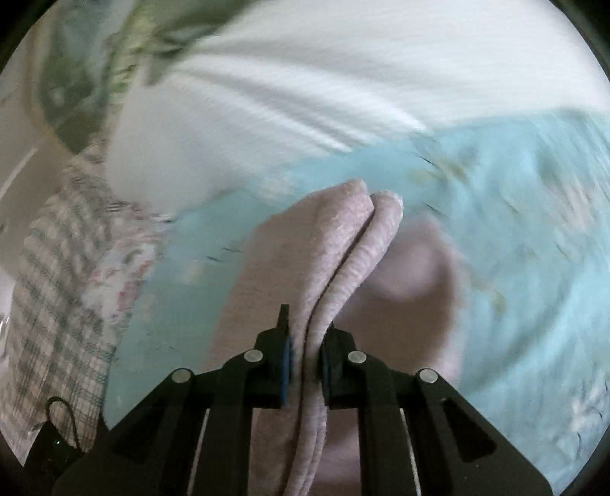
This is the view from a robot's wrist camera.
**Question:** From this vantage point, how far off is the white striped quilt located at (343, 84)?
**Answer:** Depth: 231 mm.

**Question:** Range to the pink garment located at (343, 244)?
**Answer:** Depth: 114 mm.

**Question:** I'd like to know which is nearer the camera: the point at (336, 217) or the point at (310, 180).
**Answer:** The point at (336, 217), I think.

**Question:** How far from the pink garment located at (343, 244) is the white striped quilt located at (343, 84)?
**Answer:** Just about 234 mm.

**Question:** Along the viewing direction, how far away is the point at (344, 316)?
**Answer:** It's 185 mm away.

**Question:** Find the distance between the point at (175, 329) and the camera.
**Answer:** Roughly 355 mm.

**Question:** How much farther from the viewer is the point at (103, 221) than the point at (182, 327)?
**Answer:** I'd say 248 mm.

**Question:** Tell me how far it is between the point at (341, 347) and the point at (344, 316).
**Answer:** roughly 101 mm

